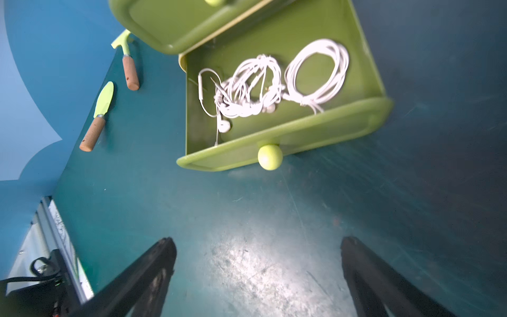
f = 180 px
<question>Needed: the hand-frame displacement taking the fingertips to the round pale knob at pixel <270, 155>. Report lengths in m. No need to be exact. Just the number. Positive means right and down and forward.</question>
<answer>(+0.01, -0.01, +0.08)</answer>
